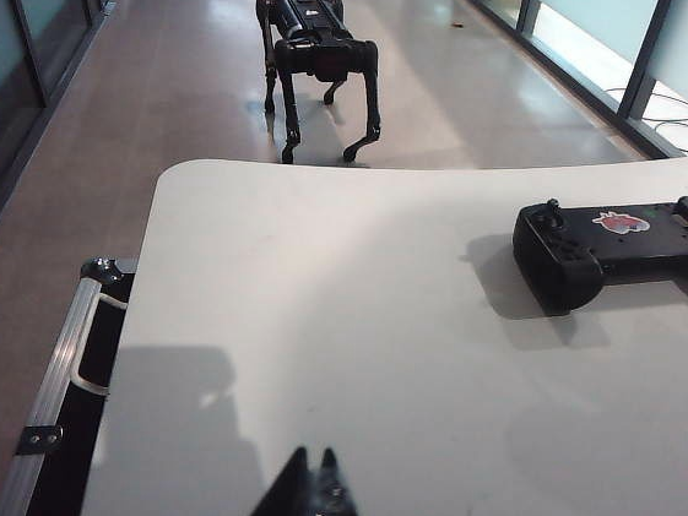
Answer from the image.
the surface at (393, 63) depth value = 275cm.
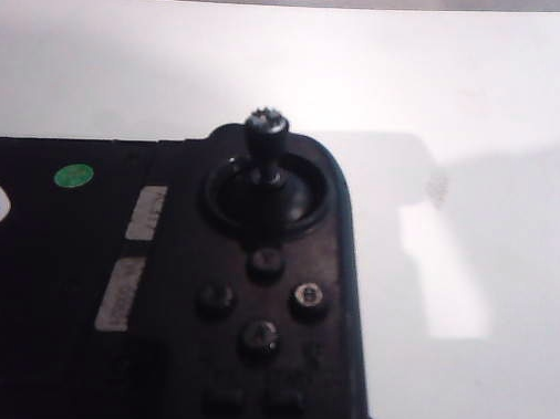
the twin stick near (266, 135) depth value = 9cm.
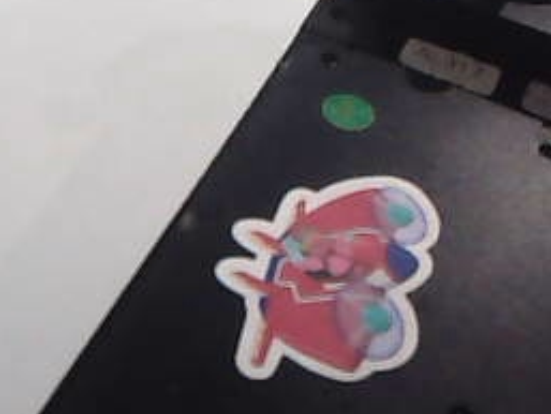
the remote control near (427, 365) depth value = 16cm.
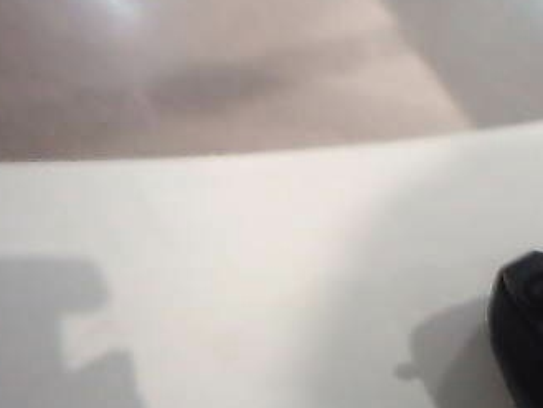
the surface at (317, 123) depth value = 166cm.
